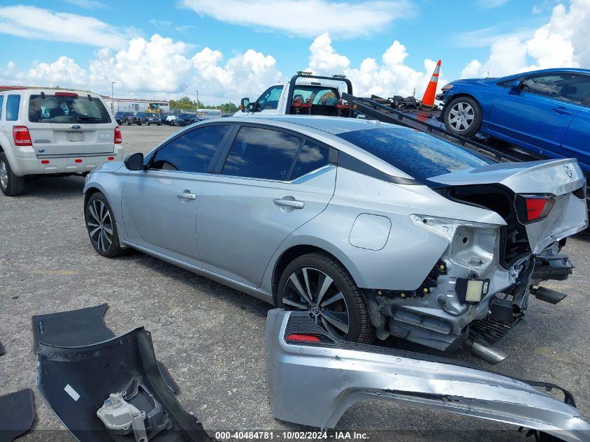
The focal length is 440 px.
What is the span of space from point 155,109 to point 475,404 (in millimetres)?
69120

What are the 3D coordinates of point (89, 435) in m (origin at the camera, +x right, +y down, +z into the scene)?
(-0.95, 0.99, 2.05)

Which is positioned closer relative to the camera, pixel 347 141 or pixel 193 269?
pixel 347 141

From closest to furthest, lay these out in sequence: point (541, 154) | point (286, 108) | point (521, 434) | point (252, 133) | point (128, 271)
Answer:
point (521, 434) < point (252, 133) < point (128, 271) < point (541, 154) < point (286, 108)

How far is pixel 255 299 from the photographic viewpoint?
13.0 feet

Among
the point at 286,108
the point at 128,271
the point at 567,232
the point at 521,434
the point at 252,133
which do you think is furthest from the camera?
the point at 286,108

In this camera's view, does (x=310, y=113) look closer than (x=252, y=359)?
No

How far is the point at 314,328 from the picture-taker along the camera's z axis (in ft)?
7.56

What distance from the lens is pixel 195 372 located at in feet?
9.41

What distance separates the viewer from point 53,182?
31.0ft

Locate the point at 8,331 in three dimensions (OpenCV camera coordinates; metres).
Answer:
(-2.15, 0.83, 3.32)

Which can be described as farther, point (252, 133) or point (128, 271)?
point (128, 271)

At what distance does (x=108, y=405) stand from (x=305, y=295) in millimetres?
1343

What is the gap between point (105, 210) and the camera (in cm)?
471

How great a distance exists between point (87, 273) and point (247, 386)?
8.34ft

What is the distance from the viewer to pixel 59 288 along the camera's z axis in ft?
13.4

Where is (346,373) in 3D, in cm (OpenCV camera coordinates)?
(24, 70, 203)

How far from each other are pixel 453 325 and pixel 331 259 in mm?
801

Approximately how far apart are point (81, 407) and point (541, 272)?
2.86 metres

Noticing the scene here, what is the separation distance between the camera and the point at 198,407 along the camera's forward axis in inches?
100

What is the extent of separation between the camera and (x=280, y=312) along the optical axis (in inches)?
97.0

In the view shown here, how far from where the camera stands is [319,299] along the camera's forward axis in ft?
9.46

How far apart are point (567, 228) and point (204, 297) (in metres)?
2.88
